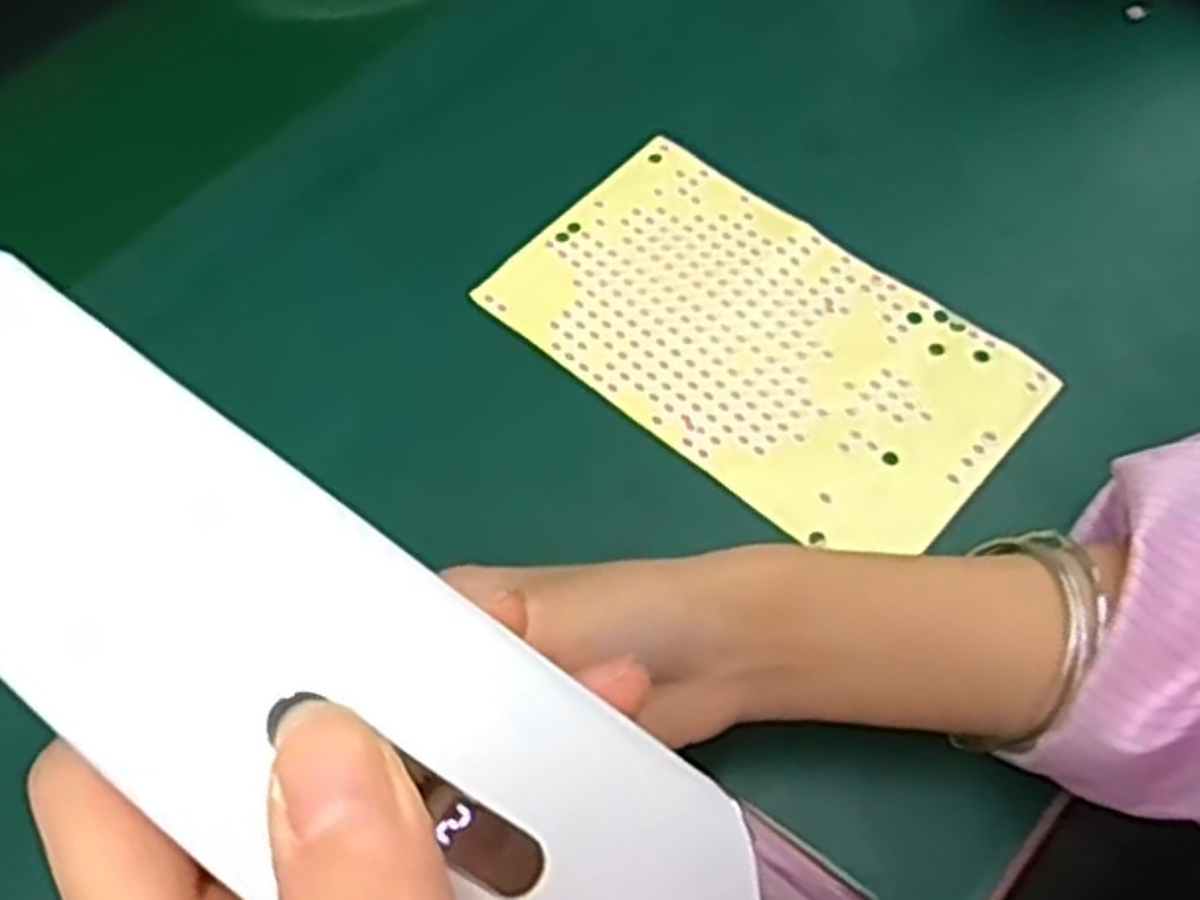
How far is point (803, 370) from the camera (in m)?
0.440
